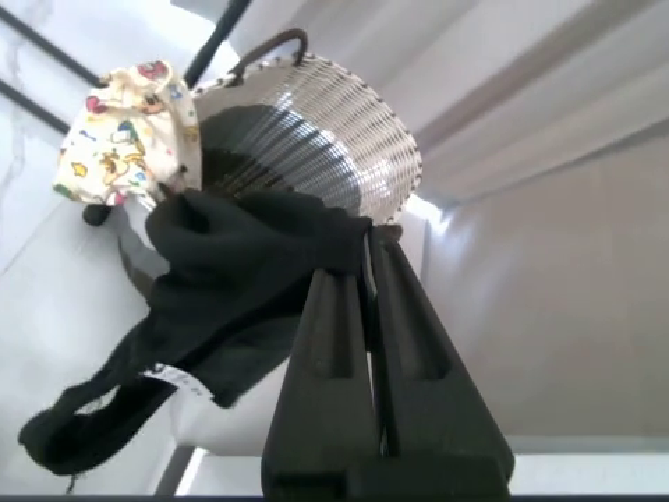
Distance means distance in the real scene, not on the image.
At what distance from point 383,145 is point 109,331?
0.622m

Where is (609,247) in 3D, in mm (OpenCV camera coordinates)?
(669, -9, 1109)

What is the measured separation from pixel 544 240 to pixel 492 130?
336 millimetres

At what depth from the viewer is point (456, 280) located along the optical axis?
4.477 ft

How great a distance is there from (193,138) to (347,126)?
389mm

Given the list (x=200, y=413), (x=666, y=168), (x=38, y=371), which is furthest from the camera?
(x=666, y=168)

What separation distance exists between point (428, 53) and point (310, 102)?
0.466m

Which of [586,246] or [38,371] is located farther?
[586,246]

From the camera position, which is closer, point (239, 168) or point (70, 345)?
point (70, 345)

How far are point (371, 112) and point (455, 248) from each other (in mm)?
733

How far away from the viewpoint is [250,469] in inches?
25.20

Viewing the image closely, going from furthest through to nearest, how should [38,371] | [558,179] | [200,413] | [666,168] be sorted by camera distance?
[558,179]
[666,168]
[200,413]
[38,371]

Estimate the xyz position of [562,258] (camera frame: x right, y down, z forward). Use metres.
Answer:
(0.587, 0.020, 1.177)

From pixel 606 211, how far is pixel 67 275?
49.04 inches

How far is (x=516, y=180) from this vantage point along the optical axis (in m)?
1.405

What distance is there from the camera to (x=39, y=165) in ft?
2.695

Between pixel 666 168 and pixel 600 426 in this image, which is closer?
pixel 600 426

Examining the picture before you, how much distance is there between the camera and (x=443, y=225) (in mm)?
1530

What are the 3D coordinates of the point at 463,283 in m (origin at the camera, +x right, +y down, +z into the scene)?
(0.378, 0.096, 1.338)

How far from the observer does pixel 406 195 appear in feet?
2.570

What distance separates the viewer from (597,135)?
4.024 feet

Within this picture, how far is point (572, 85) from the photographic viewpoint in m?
1.125

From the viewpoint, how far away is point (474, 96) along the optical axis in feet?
3.909
